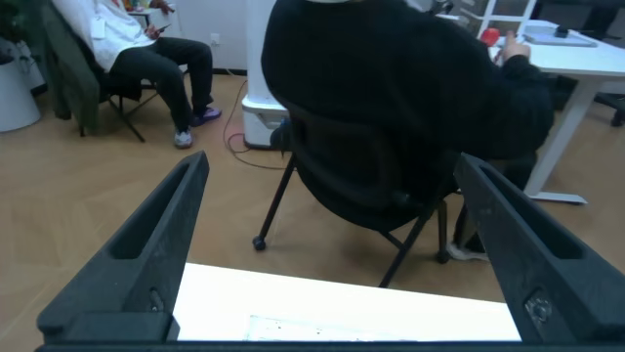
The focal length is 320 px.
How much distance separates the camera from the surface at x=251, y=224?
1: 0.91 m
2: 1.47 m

2

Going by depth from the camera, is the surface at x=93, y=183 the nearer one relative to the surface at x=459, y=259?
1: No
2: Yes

1

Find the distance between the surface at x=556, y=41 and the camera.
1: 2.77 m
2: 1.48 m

2

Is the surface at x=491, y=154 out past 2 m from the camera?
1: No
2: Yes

1

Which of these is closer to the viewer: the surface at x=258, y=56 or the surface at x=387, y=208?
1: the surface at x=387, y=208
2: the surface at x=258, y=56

1

